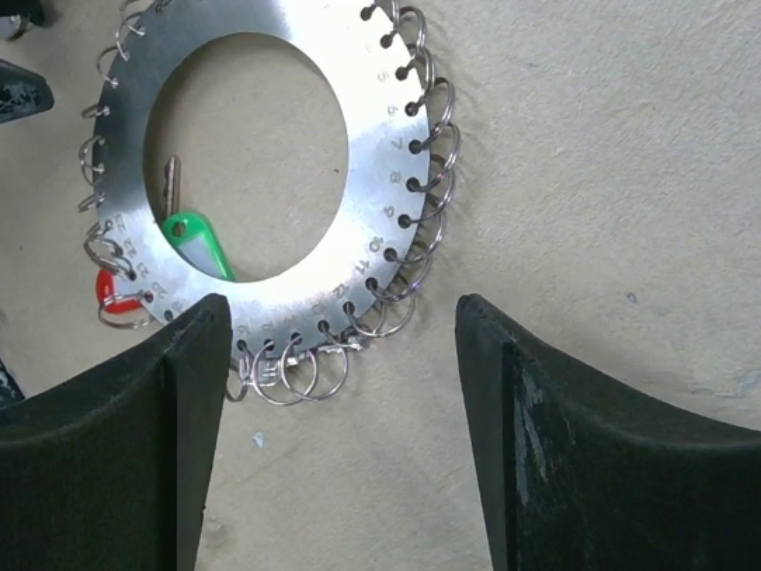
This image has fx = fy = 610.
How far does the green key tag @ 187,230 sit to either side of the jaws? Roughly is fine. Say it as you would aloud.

sixty millimetres to the left

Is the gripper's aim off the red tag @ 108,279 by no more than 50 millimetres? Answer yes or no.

no

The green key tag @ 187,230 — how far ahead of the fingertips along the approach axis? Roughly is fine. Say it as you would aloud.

sixty-eight millimetres

